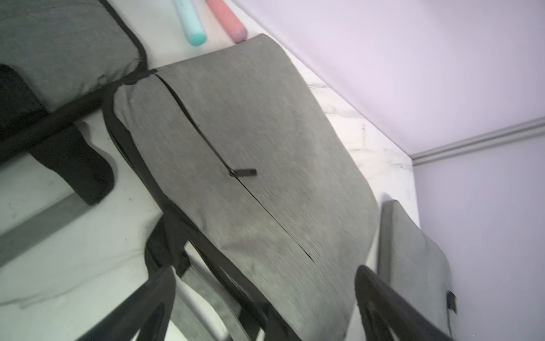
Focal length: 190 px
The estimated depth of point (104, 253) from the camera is 16.9 cm.
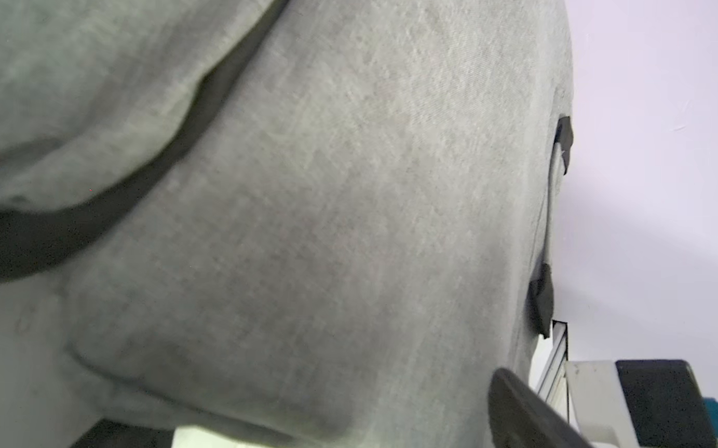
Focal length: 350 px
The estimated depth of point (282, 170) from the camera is 8.6 cm.
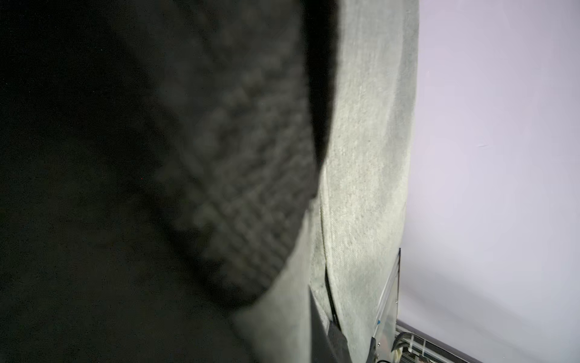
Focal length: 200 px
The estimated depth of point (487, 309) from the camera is 43.8 cm.
